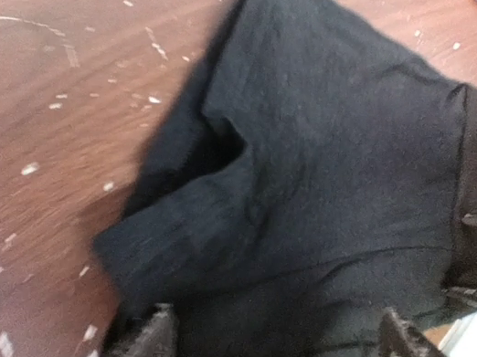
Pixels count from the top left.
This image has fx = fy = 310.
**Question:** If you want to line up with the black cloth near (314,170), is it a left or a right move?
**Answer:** right

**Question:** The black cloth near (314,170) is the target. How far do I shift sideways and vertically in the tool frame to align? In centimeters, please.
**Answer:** right by 1.7 cm; up by 2.7 cm

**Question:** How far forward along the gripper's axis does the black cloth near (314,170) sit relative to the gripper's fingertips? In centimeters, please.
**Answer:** 6.4 cm

